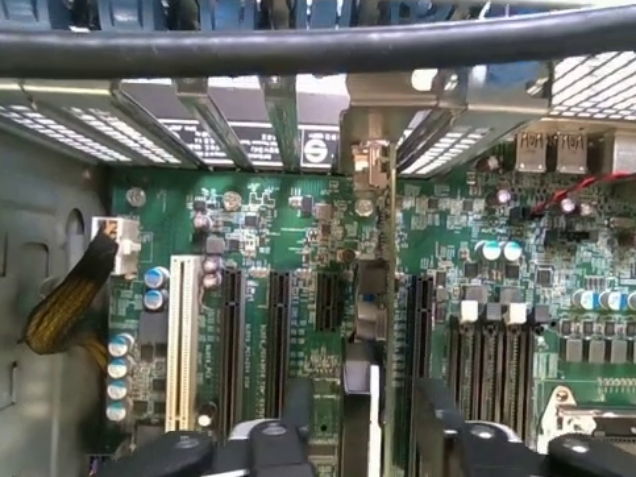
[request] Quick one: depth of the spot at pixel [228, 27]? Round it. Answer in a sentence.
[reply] The distance between the lens and the spot at pixel [228, 27] is 11 centimeters.
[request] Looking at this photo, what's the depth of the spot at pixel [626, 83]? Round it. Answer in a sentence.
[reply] Seen from the camera, the spot at pixel [626, 83] lies at a depth of 15 centimeters.
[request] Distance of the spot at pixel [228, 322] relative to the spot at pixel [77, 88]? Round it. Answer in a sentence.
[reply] The spot at pixel [77, 88] and the spot at pixel [228, 322] are 13 centimeters apart.
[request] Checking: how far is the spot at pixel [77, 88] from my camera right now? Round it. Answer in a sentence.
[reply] The spot at pixel [77, 88] has a depth from the camera of 12 centimeters.
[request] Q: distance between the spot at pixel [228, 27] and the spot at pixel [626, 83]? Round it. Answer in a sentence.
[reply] The direct distance between the spot at pixel [228, 27] and the spot at pixel [626, 83] works out to 12 centimeters.
